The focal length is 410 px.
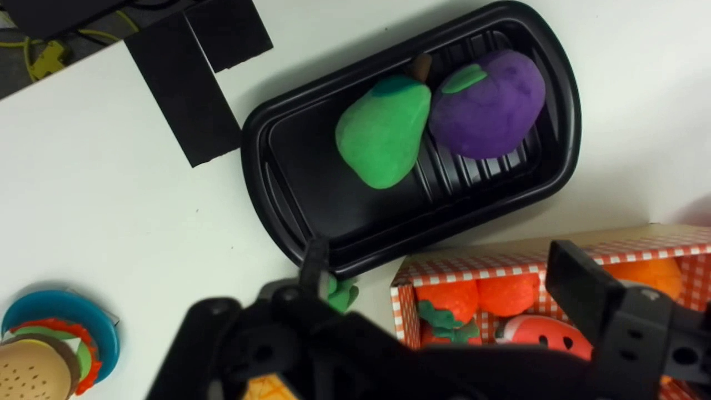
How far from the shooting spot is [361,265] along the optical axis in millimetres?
332

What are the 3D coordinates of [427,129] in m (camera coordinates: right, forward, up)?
(0.059, 0.337, 0.059)

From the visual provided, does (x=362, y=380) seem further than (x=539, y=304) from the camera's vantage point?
No

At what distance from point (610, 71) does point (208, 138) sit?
33.3 cm

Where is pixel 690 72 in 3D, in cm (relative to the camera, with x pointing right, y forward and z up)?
(27.6, 33.7, 10.6)

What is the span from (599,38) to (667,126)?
100mm

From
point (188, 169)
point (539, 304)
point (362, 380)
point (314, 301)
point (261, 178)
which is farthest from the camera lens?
point (539, 304)

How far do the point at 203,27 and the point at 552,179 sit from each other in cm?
29.6

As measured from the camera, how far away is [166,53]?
313 mm

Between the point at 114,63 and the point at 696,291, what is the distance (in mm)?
500

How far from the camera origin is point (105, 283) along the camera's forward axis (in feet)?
1.179

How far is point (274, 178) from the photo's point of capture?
1.045ft

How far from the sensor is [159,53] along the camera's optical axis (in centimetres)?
31.3

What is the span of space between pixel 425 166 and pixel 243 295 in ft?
0.652

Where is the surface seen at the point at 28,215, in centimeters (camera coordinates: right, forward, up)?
(-27.4, 34.2, -1.2)

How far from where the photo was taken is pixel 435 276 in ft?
0.857

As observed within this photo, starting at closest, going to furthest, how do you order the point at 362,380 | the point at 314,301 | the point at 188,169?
the point at 362,380 < the point at 314,301 < the point at 188,169

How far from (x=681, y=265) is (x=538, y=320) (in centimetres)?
13.0

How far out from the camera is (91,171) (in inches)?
13.16

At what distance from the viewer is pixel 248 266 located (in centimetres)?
36.2

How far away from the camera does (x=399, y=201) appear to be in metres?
0.352

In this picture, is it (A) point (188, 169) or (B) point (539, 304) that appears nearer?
(A) point (188, 169)

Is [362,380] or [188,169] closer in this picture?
[362,380]
